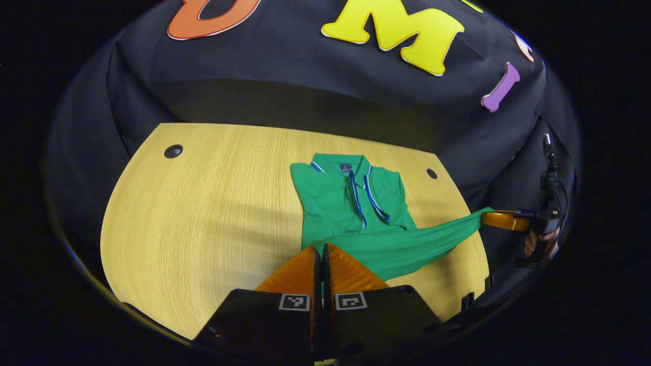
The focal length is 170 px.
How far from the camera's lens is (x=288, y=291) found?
0.074 meters

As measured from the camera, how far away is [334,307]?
5.7 centimetres

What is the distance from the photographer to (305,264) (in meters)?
0.111

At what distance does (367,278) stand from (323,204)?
0.205 meters

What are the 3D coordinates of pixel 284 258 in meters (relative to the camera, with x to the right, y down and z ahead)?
(-0.062, 0.131, 0.224)

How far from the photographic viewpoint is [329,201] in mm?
294

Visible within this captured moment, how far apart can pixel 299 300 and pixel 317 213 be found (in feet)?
0.696

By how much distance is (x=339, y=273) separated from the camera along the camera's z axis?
0.318 ft

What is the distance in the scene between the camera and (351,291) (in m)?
0.074

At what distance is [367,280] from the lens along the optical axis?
0.278ft

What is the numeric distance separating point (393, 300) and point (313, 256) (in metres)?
0.081

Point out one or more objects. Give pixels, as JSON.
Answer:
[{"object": "shirt", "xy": [351, 203]}]

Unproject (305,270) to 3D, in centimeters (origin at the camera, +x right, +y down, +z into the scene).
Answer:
(-1.3, 7.0, 10.1)

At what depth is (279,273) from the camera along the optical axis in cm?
9.5

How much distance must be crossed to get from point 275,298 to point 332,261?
0.064 m
